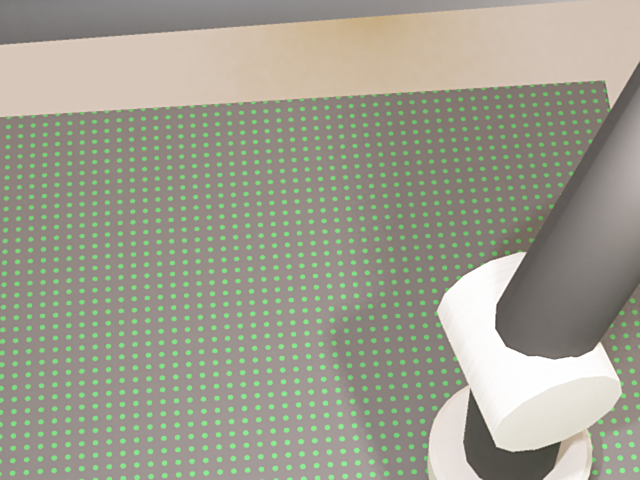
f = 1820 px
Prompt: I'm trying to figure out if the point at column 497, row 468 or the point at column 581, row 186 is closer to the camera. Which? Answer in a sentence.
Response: Measured from the camera, the closer of the point at column 497, row 468 and the point at column 581, row 186 is the point at column 581, row 186.

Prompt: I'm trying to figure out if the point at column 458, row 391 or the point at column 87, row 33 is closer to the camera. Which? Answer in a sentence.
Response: Measured from the camera, the closer of the point at column 458, row 391 and the point at column 87, row 33 is the point at column 87, row 33.

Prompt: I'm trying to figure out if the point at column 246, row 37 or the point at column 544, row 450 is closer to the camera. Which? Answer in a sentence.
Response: Measured from the camera, the closer of the point at column 246, row 37 and the point at column 544, row 450 is the point at column 544, row 450.

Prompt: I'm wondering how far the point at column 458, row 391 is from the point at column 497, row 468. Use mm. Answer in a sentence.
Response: Measured in 3D, the distance from the point at column 497, row 468 to the point at column 458, row 391 is 84 mm.

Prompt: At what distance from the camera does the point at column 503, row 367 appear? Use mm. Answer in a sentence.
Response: Along the camera's viewing axis, the point at column 503, row 367 is 1098 mm out.

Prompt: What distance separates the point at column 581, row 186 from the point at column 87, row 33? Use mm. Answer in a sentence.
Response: As the crow flies, the point at column 581, row 186 to the point at column 87, row 33 is 291 mm.

